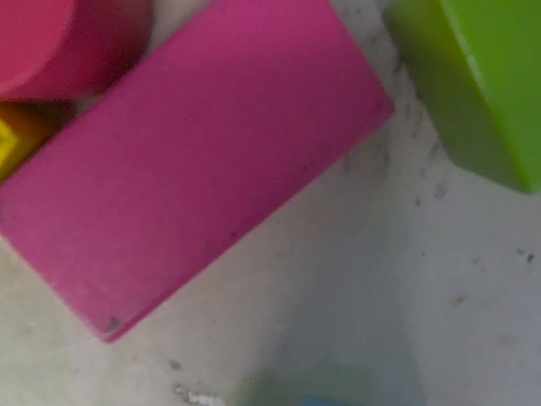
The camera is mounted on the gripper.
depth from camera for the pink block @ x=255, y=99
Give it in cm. 6.9
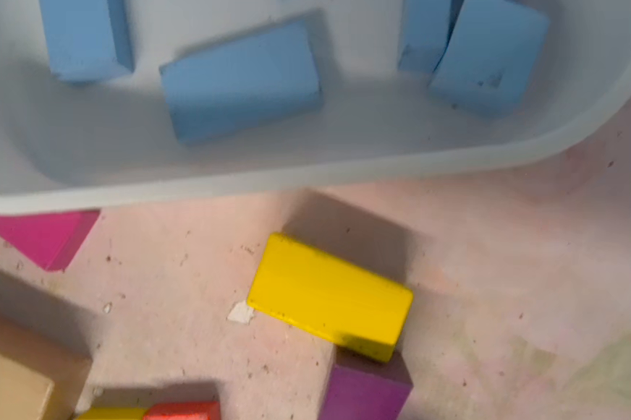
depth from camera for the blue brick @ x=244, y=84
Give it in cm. 19.0
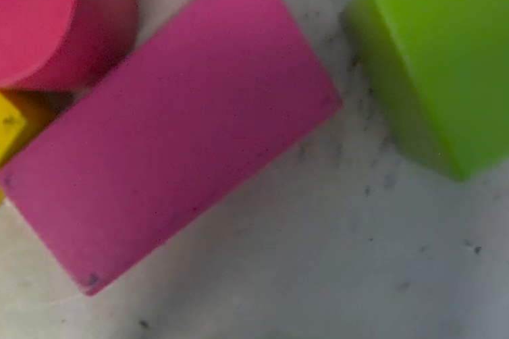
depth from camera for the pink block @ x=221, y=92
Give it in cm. 7.8
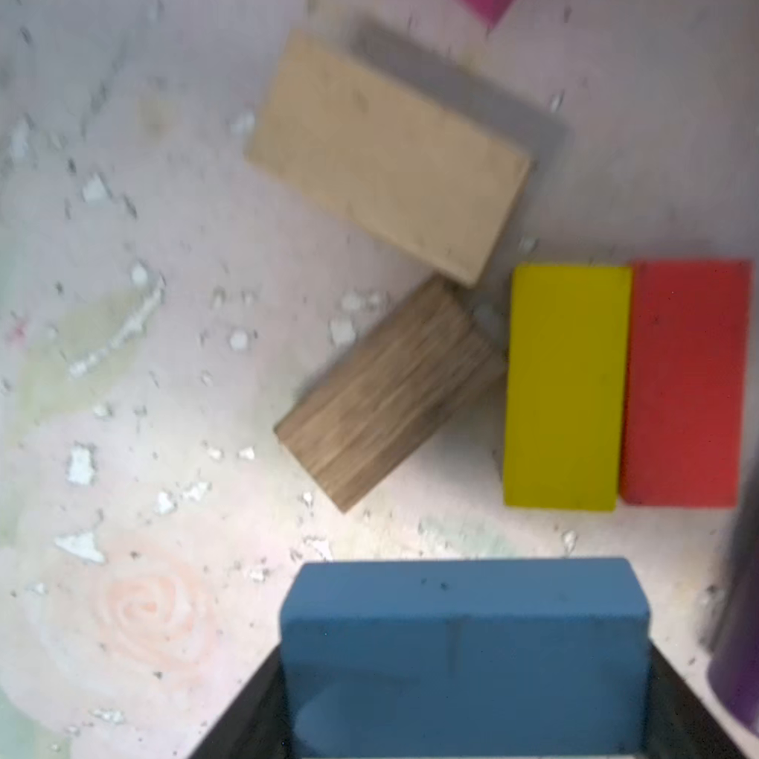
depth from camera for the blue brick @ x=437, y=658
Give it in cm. 8.2
